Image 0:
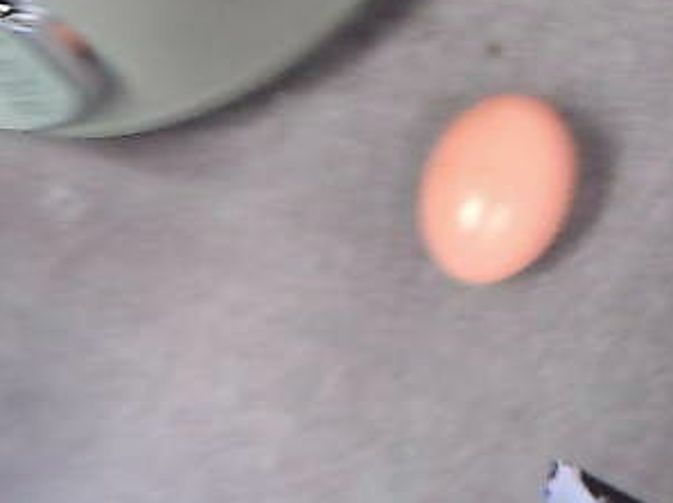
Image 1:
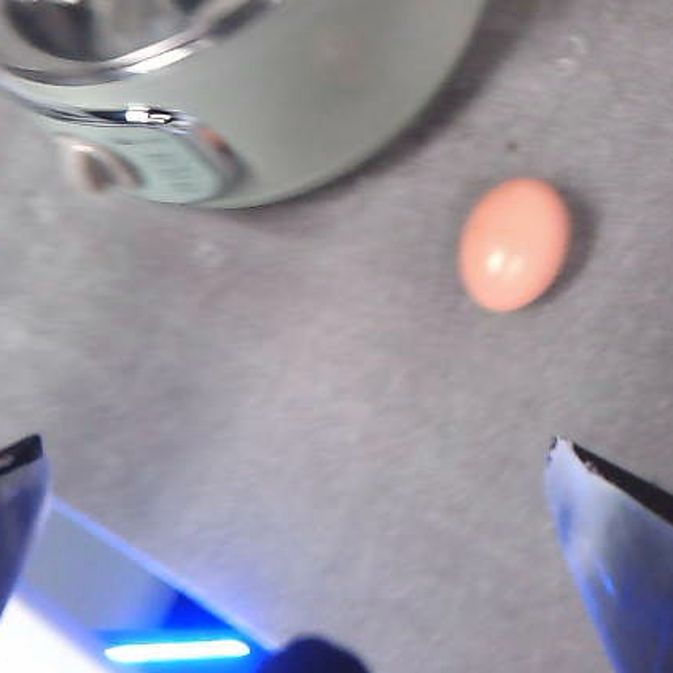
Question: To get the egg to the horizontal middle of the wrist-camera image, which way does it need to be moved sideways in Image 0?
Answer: left

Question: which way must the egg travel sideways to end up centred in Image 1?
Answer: left

